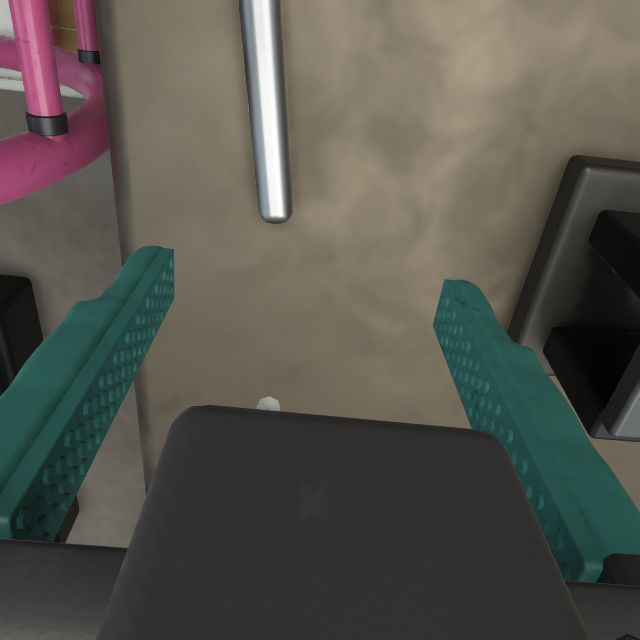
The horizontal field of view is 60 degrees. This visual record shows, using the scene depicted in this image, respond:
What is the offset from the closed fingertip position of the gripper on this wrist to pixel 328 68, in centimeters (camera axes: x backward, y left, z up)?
(-19.1, -0.9, 15.5)

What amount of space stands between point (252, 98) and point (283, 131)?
2.8 centimetres

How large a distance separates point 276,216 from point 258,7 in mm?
130

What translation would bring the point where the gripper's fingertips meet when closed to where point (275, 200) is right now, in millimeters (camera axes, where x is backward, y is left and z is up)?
(-216, 28, 74)

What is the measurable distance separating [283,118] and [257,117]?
1.7 cm

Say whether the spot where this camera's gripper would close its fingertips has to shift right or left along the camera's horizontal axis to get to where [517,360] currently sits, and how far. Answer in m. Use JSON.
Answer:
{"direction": "right", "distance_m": 0.049}

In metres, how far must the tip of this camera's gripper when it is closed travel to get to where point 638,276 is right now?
0.252

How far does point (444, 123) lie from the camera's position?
37.8 cm

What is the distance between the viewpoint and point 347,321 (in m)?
0.470

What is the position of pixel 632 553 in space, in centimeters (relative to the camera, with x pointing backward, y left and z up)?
(-8.1, -4.6, -3.5)

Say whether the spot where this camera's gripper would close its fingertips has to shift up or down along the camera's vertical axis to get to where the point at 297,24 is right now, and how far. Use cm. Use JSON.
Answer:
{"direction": "up", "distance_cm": 17.7}

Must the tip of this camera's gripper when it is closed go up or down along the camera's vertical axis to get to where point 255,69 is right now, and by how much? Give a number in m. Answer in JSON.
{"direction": "up", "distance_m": 0.145}

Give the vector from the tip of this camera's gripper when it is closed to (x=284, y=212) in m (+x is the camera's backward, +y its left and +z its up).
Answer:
(-0.222, 0.022, 0.067)

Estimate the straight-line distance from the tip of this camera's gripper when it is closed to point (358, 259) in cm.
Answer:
27.3

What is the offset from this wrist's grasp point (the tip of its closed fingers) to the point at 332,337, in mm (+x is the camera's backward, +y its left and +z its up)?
(-311, -14, -25)

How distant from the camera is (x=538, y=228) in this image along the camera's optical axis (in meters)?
0.421

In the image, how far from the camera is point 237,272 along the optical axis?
44.4 centimetres

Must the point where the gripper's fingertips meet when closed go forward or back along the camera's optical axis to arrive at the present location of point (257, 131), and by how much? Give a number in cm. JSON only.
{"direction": "forward", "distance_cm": 19.1}

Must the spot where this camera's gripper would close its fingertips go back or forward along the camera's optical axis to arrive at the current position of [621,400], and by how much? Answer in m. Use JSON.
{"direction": "forward", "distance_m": 0.158}

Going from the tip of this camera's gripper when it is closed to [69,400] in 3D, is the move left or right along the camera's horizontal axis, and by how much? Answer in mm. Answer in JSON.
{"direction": "left", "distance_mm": 41}
